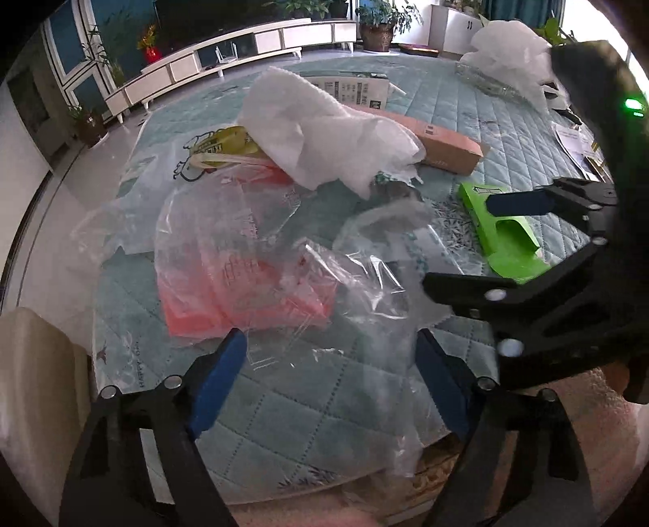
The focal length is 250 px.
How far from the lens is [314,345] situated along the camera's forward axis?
0.490ft

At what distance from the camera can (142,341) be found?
0.495 ft

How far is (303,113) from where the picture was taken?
18.5 cm

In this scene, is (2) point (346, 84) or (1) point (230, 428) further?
(2) point (346, 84)

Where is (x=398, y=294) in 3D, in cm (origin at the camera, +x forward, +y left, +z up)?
(16.2, -4.9, -1.8)

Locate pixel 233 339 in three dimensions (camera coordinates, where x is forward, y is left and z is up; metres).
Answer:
(0.100, 0.040, -0.031)

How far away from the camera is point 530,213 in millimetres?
126

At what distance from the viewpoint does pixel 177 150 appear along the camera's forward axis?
21.0 cm

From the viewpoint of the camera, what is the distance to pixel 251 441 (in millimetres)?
121

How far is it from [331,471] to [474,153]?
0.274 meters

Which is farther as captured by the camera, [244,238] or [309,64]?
[309,64]

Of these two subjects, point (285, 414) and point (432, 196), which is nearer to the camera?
point (285, 414)

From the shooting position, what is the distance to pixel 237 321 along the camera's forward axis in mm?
146

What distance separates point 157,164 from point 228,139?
89 millimetres

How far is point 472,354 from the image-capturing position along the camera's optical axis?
0.139 meters

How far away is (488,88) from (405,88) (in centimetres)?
23.5

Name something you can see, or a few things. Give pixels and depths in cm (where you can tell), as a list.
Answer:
- white foam sheet (324, 129): 18.4 cm
- quilted counter (283, 425): 12.6 cm
- long pink box (441, 142): 18.8 cm
- clear plastic bag (227, 251)
- low white cabinet (227, 53)

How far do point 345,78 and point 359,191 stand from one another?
0.169 meters
